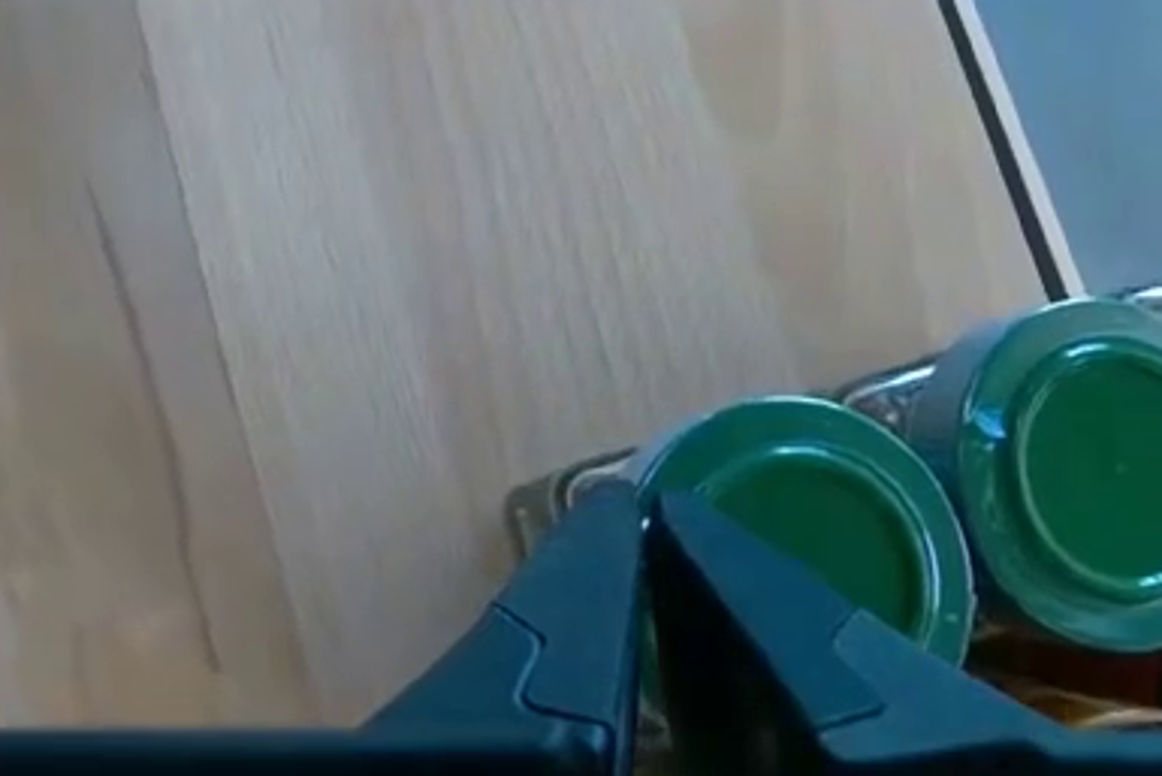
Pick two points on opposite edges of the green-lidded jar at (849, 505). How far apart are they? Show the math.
Real size ≈ 3.6 cm
Edge pixels: (704, 423), (971, 575)
Size in pixels = √((971 - 704)² + (575 - 423)²) = 307 px
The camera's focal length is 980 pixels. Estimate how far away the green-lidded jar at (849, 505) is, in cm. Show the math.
Distance from the camera = focal length · real size / size in pixels = 980 · 3.6 / 307 = 11.5 cm
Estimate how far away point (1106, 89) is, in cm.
125.7
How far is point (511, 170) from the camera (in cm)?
22.8
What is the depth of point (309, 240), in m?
0.218
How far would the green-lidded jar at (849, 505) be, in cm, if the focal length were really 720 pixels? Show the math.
Distance from the camera = focal length · real size / size in pixels = 720 · 3.6 / 307 = 8.4 cm
